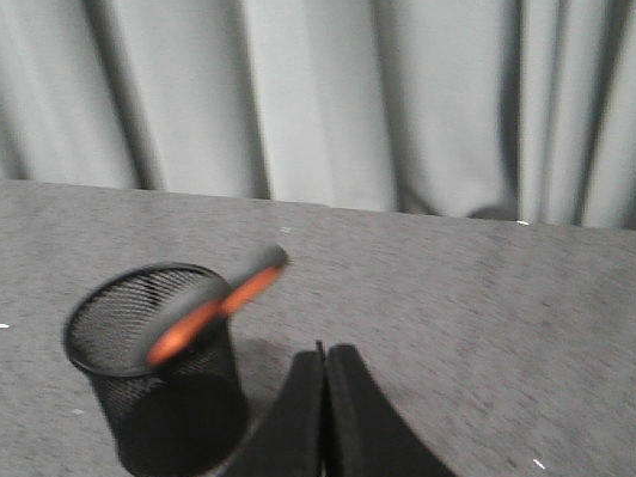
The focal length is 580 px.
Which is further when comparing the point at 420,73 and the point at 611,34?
the point at 420,73

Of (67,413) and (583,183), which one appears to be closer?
(67,413)

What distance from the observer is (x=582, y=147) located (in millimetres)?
495

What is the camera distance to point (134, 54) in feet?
1.769

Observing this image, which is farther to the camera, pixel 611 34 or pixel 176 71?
pixel 176 71

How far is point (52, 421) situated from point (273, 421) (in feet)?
1.163

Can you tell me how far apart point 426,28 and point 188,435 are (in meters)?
0.370

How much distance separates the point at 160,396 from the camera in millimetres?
301

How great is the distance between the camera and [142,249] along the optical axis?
53.9cm

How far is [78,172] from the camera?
0.649 metres

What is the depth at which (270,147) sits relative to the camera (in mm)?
574

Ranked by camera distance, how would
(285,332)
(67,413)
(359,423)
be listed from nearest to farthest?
(359,423) → (67,413) → (285,332)

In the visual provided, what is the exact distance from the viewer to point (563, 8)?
1.425ft

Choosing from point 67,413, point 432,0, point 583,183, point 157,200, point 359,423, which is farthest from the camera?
point 157,200

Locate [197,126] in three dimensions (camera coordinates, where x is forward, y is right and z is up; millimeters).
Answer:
(578, -118, 111)

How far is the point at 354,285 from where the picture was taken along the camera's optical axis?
474 millimetres

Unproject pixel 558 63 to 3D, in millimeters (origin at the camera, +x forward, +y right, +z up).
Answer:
(458, 189, 137)

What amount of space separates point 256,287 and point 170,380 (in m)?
0.066

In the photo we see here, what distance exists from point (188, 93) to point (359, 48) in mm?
172

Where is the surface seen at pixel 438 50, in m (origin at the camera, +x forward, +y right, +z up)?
(0.502, 0.103, 0.161)

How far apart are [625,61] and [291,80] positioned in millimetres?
269

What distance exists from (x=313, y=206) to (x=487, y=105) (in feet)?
0.611

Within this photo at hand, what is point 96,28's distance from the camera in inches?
22.32
